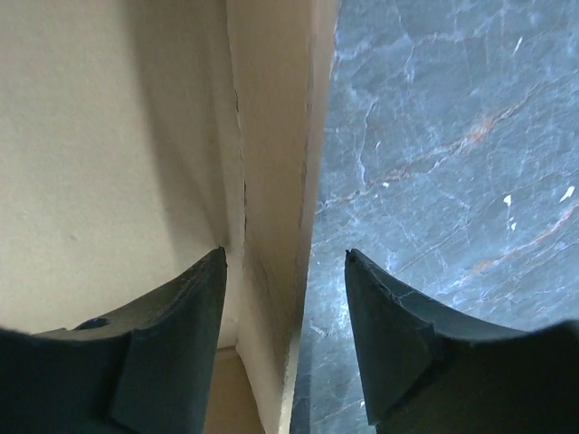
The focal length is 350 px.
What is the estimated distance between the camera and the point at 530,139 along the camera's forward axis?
180 mm

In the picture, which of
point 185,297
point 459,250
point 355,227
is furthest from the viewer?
point 459,250

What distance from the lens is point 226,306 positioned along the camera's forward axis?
17.5 centimetres

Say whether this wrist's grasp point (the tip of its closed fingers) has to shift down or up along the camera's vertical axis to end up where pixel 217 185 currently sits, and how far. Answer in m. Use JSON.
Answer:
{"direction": "up", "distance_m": 0.030}

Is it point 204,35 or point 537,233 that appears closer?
point 204,35

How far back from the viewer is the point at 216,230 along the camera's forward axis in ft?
0.49

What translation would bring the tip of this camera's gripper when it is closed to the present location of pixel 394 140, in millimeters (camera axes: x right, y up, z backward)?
(48, 51, -6)

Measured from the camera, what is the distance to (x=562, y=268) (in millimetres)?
260

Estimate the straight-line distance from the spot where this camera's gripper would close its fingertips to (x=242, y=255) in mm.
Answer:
23

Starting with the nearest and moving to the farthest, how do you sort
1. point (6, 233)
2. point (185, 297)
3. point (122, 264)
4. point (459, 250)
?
1. point (185, 297)
2. point (6, 233)
3. point (122, 264)
4. point (459, 250)

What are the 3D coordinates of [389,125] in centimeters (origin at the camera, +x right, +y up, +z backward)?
(4.3, 4.0, -15.0)

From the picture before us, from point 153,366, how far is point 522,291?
278 mm

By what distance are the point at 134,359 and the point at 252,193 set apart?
0.08 metres

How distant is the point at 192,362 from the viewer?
0.10m

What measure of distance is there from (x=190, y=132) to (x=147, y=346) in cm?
8.2

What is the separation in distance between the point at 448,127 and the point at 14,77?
16.3 cm

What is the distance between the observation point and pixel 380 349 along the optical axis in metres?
0.10

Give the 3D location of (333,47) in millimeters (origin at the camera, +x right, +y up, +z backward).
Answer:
(16, 61, -126)

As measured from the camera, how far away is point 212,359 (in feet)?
0.39

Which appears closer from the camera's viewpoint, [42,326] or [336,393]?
[42,326]

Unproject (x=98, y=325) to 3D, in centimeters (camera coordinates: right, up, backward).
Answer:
(-4.0, -2.2, -7.3)

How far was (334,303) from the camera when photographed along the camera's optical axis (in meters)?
0.20

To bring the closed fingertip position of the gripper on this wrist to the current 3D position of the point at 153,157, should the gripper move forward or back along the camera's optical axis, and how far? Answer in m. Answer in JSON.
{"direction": "back", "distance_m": 0.023}

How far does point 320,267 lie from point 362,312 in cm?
6.4

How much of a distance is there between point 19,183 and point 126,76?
0.170 ft

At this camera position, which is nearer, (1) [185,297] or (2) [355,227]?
(1) [185,297]

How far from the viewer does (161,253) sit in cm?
14.9
